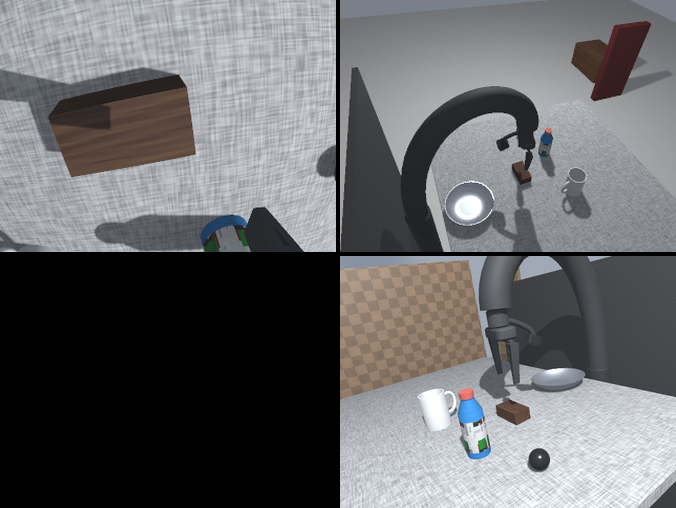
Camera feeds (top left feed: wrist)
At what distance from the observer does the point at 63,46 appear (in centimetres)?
17.1

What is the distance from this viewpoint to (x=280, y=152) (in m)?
0.230

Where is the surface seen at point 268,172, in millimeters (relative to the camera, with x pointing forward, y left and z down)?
(238, -96, 43)

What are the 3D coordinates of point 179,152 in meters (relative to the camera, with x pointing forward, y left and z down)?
(0.180, -0.008, 0.018)

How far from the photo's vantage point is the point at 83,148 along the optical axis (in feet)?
0.558

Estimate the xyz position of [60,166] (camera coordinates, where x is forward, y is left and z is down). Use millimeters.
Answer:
(210, 91, 34)

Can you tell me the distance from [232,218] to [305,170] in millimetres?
88

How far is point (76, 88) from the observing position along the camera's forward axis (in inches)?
7.27

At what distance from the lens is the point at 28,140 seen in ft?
0.645

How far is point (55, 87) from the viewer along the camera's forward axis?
182 millimetres

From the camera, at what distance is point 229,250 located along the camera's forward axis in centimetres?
21.6

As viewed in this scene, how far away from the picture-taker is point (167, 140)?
0.175 meters

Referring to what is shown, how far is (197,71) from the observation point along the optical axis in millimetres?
191
